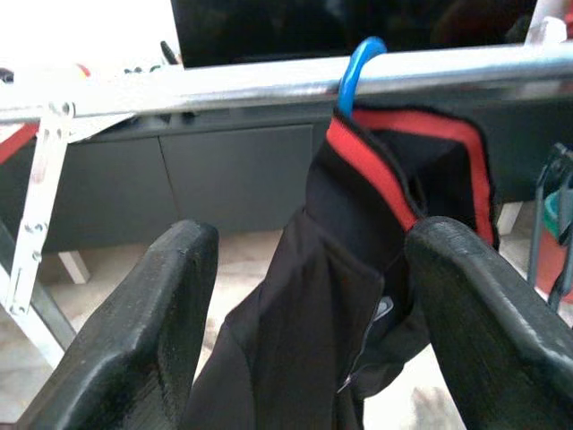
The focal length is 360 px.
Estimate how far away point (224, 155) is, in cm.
90.4
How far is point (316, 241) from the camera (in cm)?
21.8
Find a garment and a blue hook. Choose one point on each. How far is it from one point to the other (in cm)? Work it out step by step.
Garment: pixel (333, 273), depth ≈ 21.7 cm
Blue hook: pixel (372, 47), depth ≈ 20.7 cm
Offset across the image ≈ 13.3 cm
Depth offset = 21.7 − 20.7 = 1.0 cm
Straight-line distance = √(offset across the image² + depth offset²) = √(13.3² + 1.0²) = 13.3 cm
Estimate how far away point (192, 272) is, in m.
0.08
